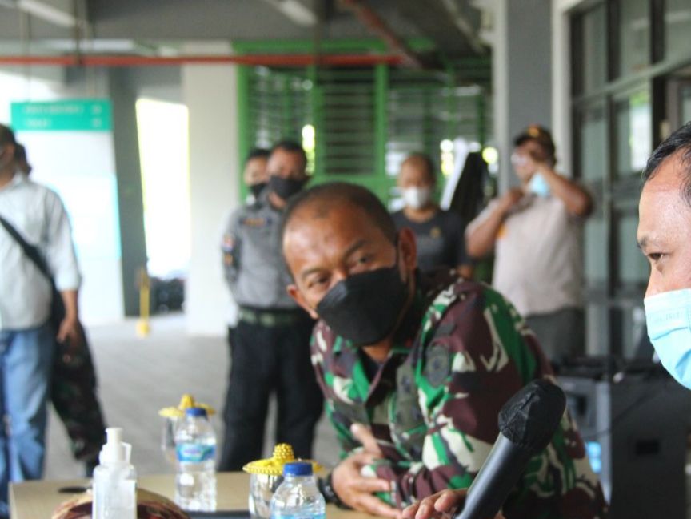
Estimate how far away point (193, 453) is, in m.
2.348
